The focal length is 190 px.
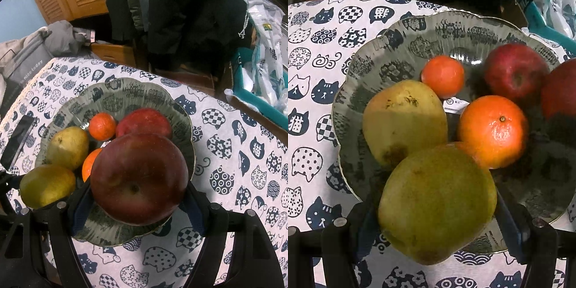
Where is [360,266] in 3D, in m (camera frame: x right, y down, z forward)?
(-0.066, 0.112, 0.132)

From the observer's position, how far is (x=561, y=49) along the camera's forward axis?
0.221m

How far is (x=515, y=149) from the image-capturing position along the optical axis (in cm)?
13.8

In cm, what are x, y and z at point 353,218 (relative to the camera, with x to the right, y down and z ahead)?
(-3.7, 3.6, 7.7)

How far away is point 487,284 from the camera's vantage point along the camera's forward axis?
0.450 ft

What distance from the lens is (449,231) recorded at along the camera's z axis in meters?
0.074

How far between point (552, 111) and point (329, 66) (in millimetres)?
247

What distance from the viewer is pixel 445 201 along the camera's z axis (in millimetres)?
78

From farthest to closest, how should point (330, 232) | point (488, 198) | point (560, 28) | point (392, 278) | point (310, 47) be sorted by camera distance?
point (560, 28)
point (310, 47)
point (392, 278)
point (488, 198)
point (330, 232)

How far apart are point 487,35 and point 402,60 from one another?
0.399ft

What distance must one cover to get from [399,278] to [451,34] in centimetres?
28.7

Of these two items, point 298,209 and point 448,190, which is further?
point 298,209

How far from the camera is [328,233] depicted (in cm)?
6.5

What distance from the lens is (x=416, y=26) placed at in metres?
0.210

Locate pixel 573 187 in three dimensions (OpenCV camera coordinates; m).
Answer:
(0.122, 0.039, 0.122)

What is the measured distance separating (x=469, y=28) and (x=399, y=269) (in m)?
0.296

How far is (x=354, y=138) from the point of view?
0.142 m

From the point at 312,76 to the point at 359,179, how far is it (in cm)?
16.3

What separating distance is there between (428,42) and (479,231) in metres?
0.221

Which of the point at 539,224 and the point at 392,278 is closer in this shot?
the point at 539,224

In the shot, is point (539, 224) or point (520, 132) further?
point (520, 132)

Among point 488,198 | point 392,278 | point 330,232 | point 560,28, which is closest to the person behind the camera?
point 330,232

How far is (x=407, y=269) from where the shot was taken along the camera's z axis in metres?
0.139
